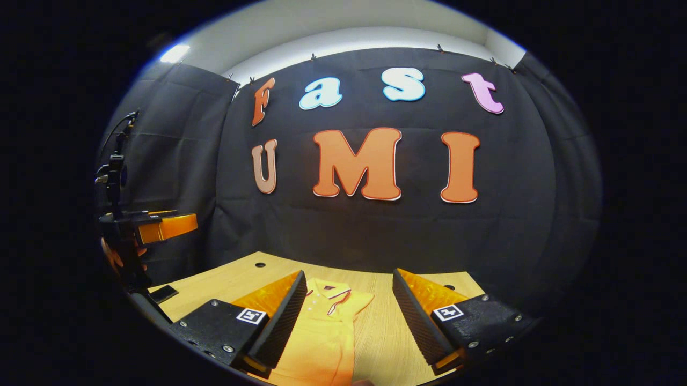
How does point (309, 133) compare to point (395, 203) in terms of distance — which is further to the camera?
point (309, 133)

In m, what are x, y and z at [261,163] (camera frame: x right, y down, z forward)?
(-0.433, -0.199, 0.808)

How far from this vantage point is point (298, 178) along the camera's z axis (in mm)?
745

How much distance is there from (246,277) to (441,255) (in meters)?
0.80

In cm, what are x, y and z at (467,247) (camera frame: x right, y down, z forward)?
(51.3, 23.8, 56.1)

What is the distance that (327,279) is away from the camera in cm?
61.7

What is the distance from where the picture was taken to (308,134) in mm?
722

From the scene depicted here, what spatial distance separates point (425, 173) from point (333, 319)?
0.62 meters

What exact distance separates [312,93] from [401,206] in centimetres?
75.5

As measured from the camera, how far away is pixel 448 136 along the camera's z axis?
1.778 ft

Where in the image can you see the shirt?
(322,333)

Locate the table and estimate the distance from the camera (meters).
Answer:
(236, 279), 0.497 meters

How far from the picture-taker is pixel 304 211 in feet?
2.47

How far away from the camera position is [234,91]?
34.96 inches

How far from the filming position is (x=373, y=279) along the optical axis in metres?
0.62

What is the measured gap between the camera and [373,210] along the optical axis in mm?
659

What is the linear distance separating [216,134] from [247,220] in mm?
697

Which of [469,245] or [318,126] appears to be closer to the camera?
[469,245]

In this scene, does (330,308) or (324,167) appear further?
(324,167)
